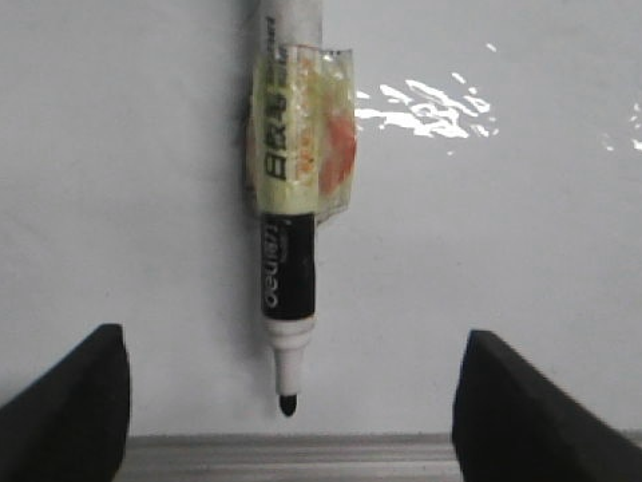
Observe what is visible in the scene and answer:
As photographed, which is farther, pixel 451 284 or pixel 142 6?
pixel 451 284

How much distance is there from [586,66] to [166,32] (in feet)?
0.390

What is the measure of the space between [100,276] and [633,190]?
159 mm

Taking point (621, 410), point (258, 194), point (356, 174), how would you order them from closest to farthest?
point (258, 194) → point (356, 174) → point (621, 410)

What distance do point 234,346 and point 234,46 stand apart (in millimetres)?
87

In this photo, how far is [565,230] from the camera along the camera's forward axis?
0.203 m

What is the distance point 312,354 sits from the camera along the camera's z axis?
0.665ft

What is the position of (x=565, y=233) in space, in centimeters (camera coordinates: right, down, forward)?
(7.3, -0.2, 20.3)

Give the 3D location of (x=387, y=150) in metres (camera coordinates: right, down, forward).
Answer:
(0.019, -0.026, 0.188)

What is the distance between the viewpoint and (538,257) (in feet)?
0.669

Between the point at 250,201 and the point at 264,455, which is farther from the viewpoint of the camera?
the point at 264,455

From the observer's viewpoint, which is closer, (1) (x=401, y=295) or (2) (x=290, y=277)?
(2) (x=290, y=277)

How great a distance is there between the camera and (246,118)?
7.14 inches

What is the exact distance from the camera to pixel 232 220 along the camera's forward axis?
18.8 centimetres

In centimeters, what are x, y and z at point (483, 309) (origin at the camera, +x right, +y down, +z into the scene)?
(4.9, 2.1, 20.6)

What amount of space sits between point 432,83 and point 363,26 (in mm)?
26

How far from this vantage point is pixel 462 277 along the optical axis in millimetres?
202

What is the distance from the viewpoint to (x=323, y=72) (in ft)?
0.526

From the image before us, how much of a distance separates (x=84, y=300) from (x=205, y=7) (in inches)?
3.49

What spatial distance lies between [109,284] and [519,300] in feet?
0.402

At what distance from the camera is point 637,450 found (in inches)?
3.29

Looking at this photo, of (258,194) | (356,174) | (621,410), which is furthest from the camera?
(621,410)

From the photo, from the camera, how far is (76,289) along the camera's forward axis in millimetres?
187
